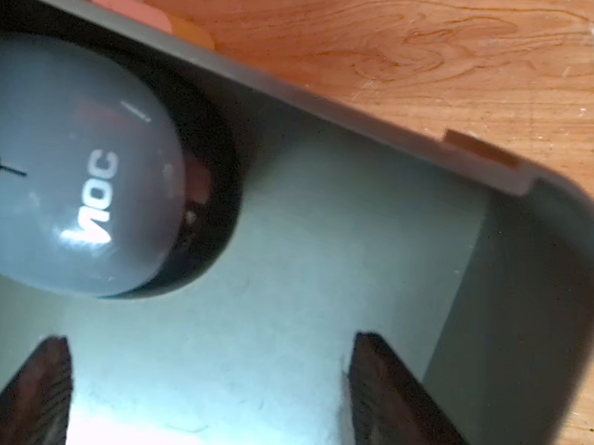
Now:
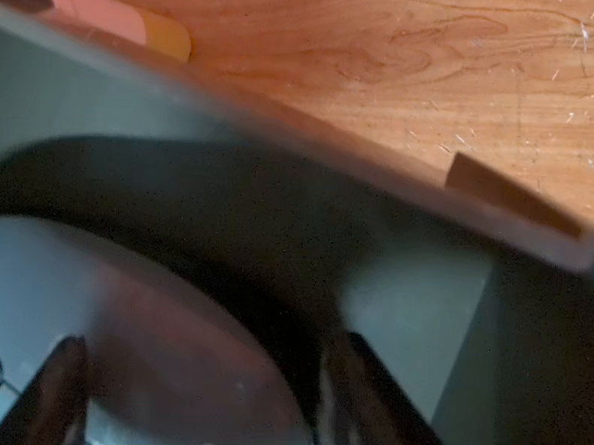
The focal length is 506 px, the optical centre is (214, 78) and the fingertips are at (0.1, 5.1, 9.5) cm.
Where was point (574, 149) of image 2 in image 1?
[587, 144]
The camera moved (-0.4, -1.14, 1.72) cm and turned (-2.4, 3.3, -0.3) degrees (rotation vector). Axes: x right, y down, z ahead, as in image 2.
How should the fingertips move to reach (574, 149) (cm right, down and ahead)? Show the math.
In image 1: (587, 144)
Lens distortion: small
With the camera's turn undone = (587, 144) rotated by (2.4, -3.3, 0.3) degrees = (542, 122)
Shift in x = 542 - 574 = -32 px
Pixels from centre = 542 - 214 = 328 px
Depth = (focal length × move right - pixels from centre × move ahead) / shift = (506 × (-0.4) - 328 × 1.72) / (-32) = (-202.4 - 564.16) / (-32) = -766.56 / (-32) = 24.0 cm
Right of the camera ≈ 17.2 cm
Down from the camera ≈ 3.2 cm
From the fingertips = (right, down, depth) - fingertips = (17.2, 3.2, 24.0) - (0.1, 5.1, 9.5) = (17.1, -1.9, 14.5) cm
Would the fingertips close on that exact spot? no
